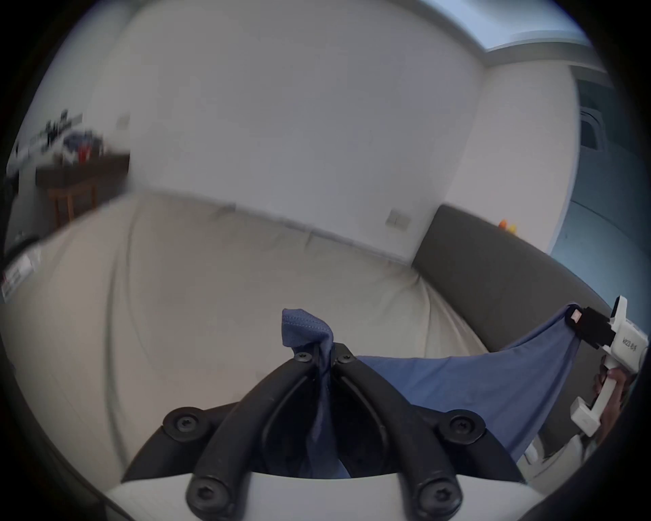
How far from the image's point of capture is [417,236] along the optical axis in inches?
51.43

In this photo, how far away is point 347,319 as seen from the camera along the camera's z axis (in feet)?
1.933

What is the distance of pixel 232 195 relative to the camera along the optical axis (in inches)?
40.77

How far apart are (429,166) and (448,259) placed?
629mm

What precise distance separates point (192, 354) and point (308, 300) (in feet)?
1.251

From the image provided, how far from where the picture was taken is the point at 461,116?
876 millimetres

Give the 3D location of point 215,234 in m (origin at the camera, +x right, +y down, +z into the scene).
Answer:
(-0.462, -0.112, 0.723)

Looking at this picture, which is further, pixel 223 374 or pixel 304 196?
pixel 304 196

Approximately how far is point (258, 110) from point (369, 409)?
1236 mm

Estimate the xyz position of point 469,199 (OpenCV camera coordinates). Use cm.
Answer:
(90.4, -39.3, 96.0)

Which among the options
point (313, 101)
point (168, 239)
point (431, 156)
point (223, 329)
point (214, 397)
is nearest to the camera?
point (214, 397)

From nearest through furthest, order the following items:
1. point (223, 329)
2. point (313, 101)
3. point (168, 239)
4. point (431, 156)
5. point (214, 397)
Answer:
point (214, 397)
point (223, 329)
point (168, 239)
point (313, 101)
point (431, 156)

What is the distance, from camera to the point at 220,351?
338 millimetres

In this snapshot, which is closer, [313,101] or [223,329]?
[223,329]

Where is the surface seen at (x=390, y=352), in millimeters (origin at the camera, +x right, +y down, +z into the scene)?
(195, 272, 517)

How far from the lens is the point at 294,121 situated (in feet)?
2.879

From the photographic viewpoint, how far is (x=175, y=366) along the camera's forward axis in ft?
0.851

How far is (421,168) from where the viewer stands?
106.8 cm

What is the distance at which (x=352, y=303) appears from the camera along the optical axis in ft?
2.234

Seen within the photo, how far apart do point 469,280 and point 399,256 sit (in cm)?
60.0

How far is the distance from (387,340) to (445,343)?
300 millimetres

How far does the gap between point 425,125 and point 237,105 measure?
1.143 metres
